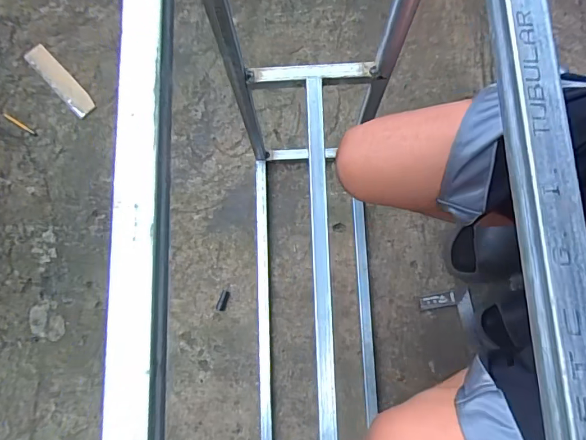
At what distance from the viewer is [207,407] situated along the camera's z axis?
2.390 feet

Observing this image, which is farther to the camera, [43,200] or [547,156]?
[43,200]

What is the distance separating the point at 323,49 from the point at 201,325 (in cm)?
61.4

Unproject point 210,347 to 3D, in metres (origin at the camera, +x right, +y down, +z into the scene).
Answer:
(-0.152, 0.235, 0.747)

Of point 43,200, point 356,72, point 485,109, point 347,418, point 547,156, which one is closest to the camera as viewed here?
point 547,156

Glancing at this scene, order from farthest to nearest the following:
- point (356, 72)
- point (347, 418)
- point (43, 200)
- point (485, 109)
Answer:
point (43, 200) > point (347, 418) > point (356, 72) > point (485, 109)

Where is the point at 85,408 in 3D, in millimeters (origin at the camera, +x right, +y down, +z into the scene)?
(-373, 338, 727)

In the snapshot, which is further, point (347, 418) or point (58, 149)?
point (58, 149)

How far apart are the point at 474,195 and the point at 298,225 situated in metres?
0.391

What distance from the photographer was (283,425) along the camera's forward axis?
0.722 metres

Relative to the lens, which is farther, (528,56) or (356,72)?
(356,72)

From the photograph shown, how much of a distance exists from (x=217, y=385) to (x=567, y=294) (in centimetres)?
67.5

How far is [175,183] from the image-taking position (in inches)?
31.41

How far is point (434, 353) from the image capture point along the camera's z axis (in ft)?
2.443

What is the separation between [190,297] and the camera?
0.764 meters

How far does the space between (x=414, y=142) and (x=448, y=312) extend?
0.429 metres

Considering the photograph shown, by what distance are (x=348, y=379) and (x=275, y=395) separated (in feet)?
0.447

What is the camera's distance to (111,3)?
875mm

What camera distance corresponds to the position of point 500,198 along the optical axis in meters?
0.441

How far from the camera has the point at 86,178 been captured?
803mm

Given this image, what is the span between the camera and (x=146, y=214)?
17.9cm

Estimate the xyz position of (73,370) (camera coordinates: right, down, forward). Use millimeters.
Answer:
(-400, 275, 739)

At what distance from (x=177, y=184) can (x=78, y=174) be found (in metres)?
0.199
